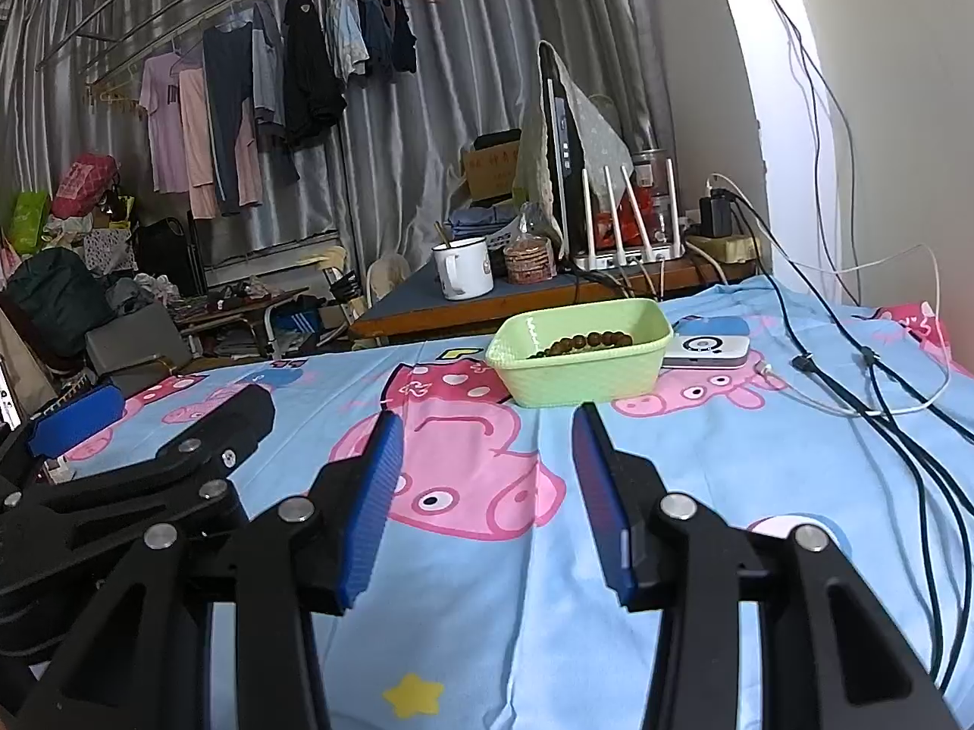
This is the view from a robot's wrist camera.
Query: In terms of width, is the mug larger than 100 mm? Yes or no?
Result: No.
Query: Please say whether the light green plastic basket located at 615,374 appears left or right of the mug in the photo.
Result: Right.
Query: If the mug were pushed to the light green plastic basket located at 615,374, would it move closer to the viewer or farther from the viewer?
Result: Closer.
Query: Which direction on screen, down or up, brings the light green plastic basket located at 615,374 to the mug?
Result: Up.
